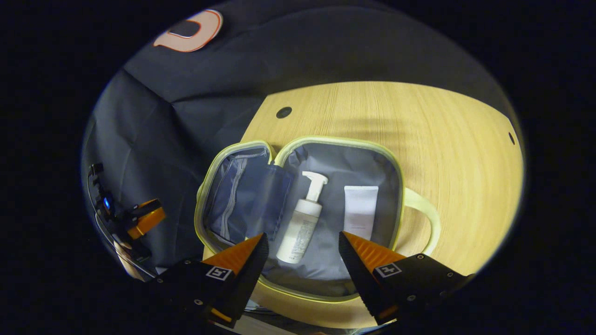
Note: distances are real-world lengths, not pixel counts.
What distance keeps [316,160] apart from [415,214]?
216 mm

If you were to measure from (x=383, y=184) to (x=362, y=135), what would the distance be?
0.157 metres

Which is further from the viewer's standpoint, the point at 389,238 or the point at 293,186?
the point at 293,186

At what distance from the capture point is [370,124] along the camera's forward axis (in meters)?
0.310

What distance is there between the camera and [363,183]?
0.739 ft

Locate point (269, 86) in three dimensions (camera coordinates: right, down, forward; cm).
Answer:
(-9.9, -33.0, 42.1)

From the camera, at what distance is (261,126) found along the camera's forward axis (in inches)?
18.03

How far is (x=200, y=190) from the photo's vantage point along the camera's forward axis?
1.071 feet

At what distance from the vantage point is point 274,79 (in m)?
0.389

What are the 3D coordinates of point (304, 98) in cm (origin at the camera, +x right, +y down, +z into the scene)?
(2.0, -27.4, 43.7)

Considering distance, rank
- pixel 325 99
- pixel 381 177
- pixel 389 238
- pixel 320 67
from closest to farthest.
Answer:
pixel 389 238, pixel 381 177, pixel 320 67, pixel 325 99

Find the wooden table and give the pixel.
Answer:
(442, 149)

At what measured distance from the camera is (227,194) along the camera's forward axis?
337 mm

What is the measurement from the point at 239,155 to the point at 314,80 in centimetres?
35.6

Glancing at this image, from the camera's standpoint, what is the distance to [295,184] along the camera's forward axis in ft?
0.913

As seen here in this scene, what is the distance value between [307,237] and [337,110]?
361 mm

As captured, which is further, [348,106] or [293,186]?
[348,106]

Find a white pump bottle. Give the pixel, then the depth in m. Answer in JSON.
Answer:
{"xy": [301, 222], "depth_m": 0.219}

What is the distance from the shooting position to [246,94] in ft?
1.505

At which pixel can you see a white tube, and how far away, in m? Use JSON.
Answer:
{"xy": [360, 206], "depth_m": 0.209}
